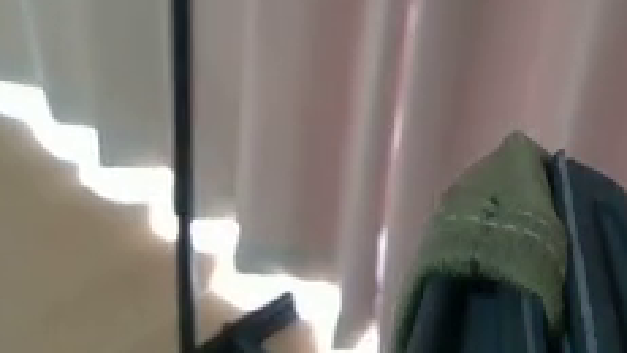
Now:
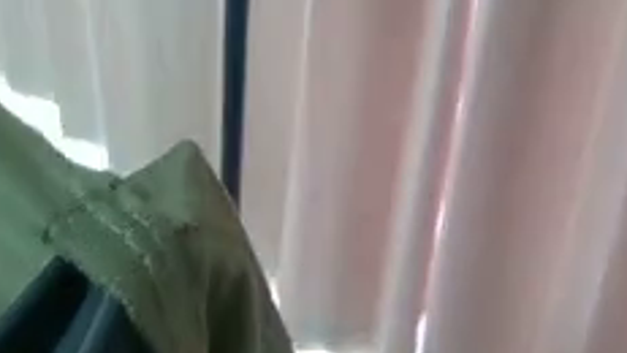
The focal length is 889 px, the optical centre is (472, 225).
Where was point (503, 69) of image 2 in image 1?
out of view
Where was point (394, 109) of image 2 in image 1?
[345, 24]
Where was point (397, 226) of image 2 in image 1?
[353, 143]
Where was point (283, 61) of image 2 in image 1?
out of view
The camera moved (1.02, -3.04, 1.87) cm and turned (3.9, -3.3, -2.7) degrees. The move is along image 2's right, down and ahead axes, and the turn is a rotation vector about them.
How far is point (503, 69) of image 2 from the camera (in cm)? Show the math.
Same point in image 1: out of view, so can't triangulate
Depth ≈ 83.3 cm
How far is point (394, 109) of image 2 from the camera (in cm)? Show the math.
Same point in image 1: (345, 24)
Lens distortion: small
Corrected for the turn = (345, 24) rotated by (-3.9, 3.3, 2.7) degrees = (406, 83)
Parallax in y = 83 − 109 = -26 px
Pixels from centre = 83 − 225 = -142 px
Depth = (focal length × move down − pixels from centre × move ahead) / parallax = (889 × (-3.04) − (-142) × 1.87) / (-26) = (-2702.56 − (-265.54)) / (-26) = -2437.02 / (-26) = 93.7 cm
